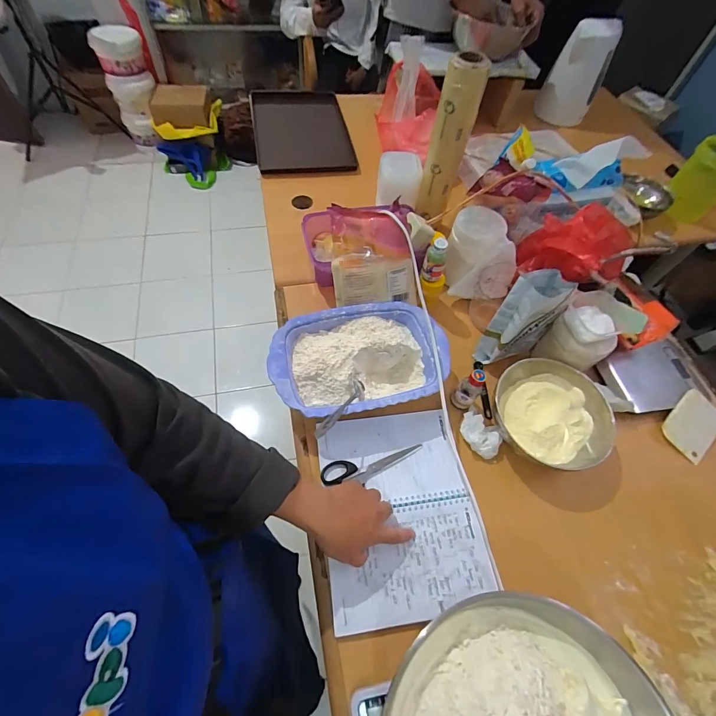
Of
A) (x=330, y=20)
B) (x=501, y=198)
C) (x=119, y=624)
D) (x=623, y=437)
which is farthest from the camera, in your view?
(x=330, y=20)

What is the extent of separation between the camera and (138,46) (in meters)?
1.580

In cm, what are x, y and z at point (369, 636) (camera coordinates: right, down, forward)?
(1.4, 33.6, 43.5)

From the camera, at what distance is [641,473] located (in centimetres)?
55.7

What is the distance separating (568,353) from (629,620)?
35.8cm

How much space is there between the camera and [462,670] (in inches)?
13.42

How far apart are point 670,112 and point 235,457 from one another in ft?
7.870

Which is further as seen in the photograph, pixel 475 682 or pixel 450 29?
pixel 450 29

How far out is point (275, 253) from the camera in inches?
29.62

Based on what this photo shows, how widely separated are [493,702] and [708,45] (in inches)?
99.86

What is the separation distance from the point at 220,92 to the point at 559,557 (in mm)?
2600

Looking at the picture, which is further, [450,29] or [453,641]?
[450,29]

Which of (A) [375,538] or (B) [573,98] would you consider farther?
(B) [573,98]

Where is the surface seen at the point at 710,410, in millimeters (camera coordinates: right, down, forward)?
(592, 89, 606)

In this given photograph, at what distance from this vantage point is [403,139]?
0.899 metres

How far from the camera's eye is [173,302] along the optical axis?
1.638 m

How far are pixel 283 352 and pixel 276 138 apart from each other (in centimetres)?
88.0

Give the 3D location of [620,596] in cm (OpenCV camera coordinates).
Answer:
(34.6, 31.4, 47.6)

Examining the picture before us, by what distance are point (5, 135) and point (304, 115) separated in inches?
77.33

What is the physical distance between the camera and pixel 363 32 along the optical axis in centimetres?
167.5

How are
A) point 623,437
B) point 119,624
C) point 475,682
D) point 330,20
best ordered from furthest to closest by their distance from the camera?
1. point 330,20
2. point 623,437
3. point 475,682
4. point 119,624

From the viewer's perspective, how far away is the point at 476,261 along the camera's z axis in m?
0.646

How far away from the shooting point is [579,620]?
359 millimetres
